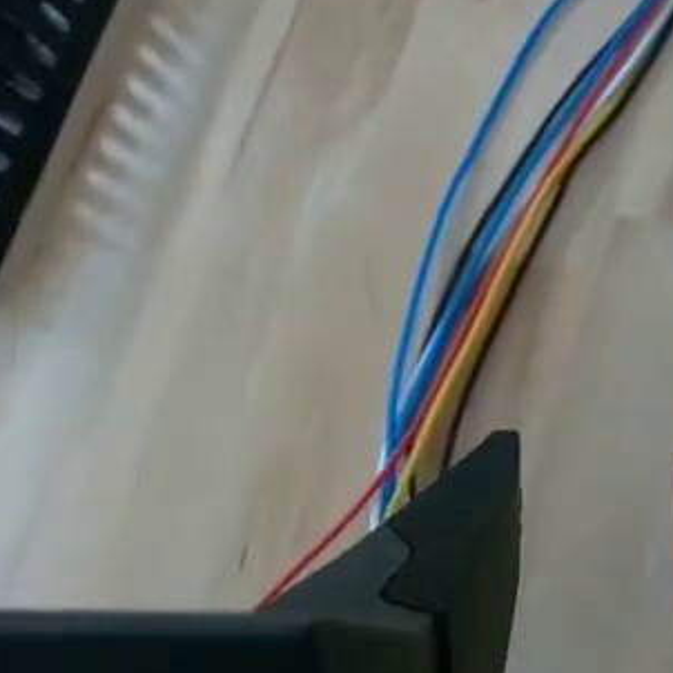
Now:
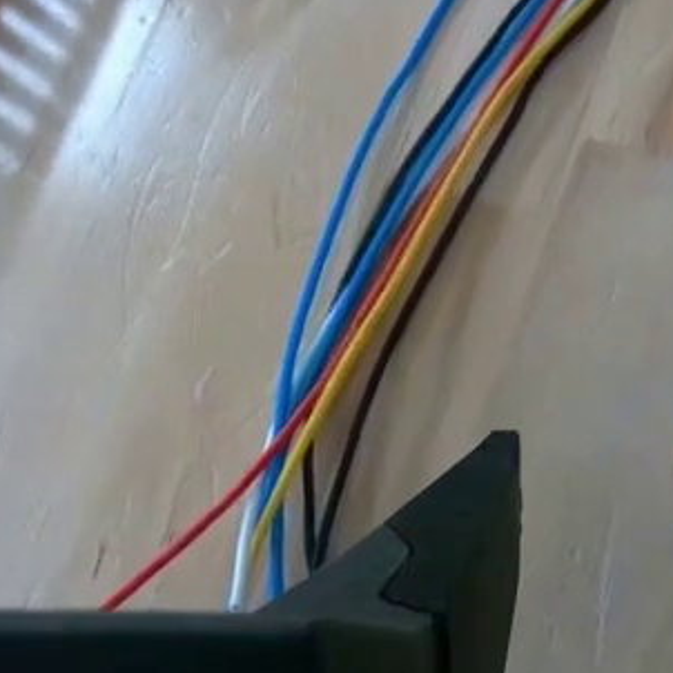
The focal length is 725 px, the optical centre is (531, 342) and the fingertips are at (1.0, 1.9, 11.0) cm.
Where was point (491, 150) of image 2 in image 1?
[543, 224]
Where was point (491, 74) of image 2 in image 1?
[539, 162]
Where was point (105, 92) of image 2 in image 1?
[210, 179]
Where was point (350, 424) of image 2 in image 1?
[446, 446]
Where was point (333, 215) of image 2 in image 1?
[418, 277]
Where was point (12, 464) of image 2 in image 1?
[163, 487]
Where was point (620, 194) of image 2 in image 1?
[648, 257]
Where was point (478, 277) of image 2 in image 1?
[538, 327]
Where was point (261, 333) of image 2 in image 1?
[366, 377]
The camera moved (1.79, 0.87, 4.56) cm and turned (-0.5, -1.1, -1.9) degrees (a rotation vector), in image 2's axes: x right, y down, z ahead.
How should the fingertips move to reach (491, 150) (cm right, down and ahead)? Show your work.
Match in image 1: (543, 224)
Lens distortion: small
Corrected for the turn = (543, 224) rotated by (0.5, 1.1, 1.9) degrees = (561, 218)
Shift in x = 561 - 491 = 70 px
Pixels from centre = 561 - 531 = 30 px
Depth = (focal length · move right - pixels from centre · move ahead) / shift = (725 · 1.79 - 30 · 4.56) / 70 = (1297.75 - 136.8) / 70 = 1160.95 / 70 = 16.6 cm
Right of the camera = (x - centre x) · depth / focal length = (491 - 531) · 16.6 / 725 = -0.9 cm
Down from the camera = (y - centre y) · depth / focal length = (150 - 342) · 16.6 / 725 = -4.4 cm
From the fingertips = (right, down, depth) - fingertips = (-0.9, -4.4, 16.6) - (1.0, 1.9, 11.0) = (-1.9, -6.3, 5.6) cm
Would the fingertips close on that exact spot? no
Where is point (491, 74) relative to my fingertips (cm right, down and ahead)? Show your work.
Match in image 1: (539, 162)
Lens distortion: small
Corrected for the turn = (539, 162) rotated by (0.5, 1.1, 1.9) degrees = (559, 156)
Shift in y = 156 - 74 = 82 px
Pixels from centre = 156 - 342 = -186 px
Depth = (focal length · move down - pixels from centre · move ahead) / shift = (725 · 0.87 - (-186) · 4.56) / 82 = (630.75 - (-848.16)) / 82 = 1478.91 / 82 = 18.0 cm
Right of the camera = (x - centre x) · depth / focal length = (491 - 531) · 18.0 / 725 = -1.0 cm
Down from the camera = (y - centre y) · depth / focal length = (74 - 342) · 18.0 / 725 = -6.7 cm
From the fingertips = (right, down, depth) - fingertips = (-1.0, -6.7, 18.0) - (1.0, 1.9, 11.0) = (-2.0, -8.6, 7.0) cm
Would the fingertips close on that exact spot? no
